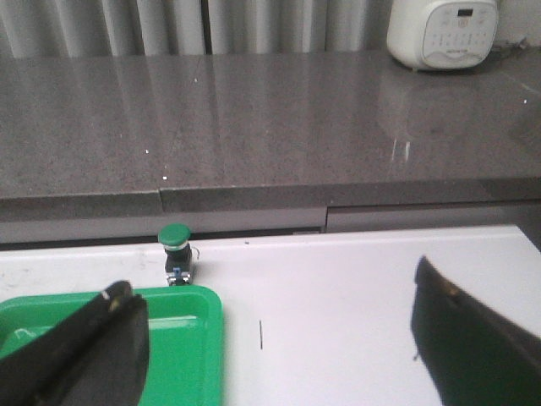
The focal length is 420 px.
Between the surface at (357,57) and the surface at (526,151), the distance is 53.3 centimetres.
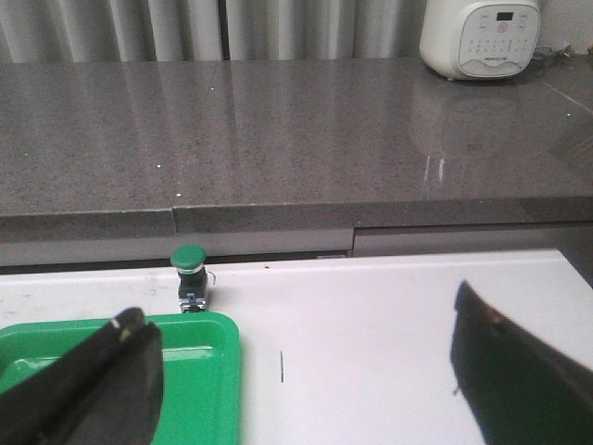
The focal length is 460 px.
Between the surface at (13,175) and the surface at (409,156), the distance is 55.0 centimetres.
